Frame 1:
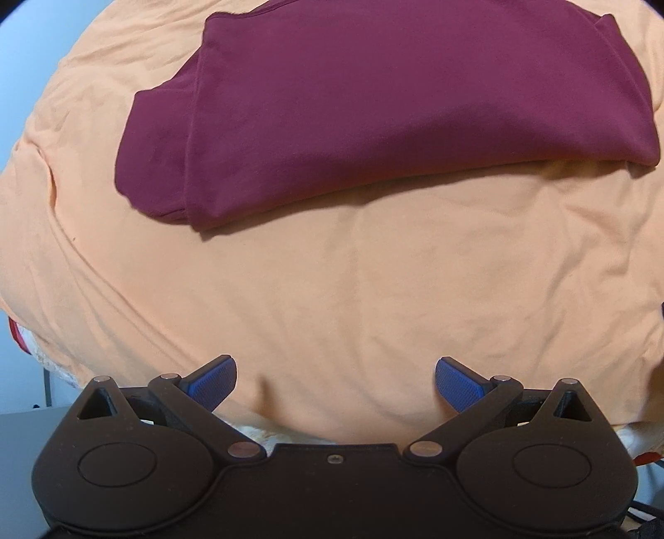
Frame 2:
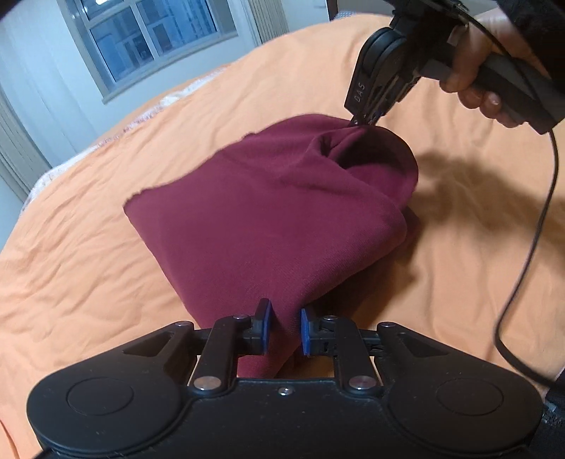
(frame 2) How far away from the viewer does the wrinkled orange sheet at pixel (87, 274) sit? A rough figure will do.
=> 0.30 m
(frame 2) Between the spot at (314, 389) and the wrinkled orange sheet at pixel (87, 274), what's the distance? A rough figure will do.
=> 0.38 m
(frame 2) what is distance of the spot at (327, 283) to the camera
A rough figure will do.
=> 0.16 m
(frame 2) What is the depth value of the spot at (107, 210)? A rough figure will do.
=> 0.37 m
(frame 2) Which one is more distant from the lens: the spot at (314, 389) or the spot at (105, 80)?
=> The spot at (105, 80)
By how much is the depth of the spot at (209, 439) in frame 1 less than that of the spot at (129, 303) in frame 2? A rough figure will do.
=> 0.19 m
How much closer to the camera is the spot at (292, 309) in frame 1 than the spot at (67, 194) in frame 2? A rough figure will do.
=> 0.25 m
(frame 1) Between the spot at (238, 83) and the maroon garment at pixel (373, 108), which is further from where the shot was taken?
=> The spot at (238, 83)
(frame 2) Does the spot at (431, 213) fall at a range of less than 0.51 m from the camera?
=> Yes
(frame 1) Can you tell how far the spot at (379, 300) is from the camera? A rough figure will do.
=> 0.18 m
